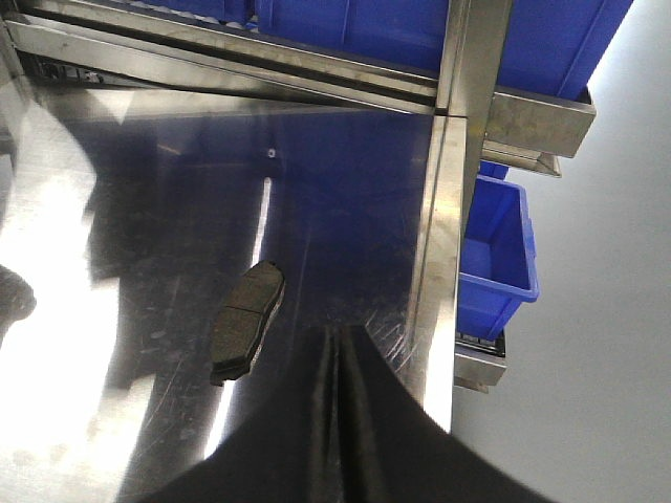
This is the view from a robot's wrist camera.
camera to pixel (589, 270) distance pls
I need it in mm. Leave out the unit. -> 1549
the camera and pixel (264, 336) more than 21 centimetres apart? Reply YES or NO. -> YES
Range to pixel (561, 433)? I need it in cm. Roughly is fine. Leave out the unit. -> 118
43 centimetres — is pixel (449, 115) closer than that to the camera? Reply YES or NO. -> NO
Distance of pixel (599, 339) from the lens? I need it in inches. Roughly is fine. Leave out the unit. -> 54
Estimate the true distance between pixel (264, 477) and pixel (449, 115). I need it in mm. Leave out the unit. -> 620
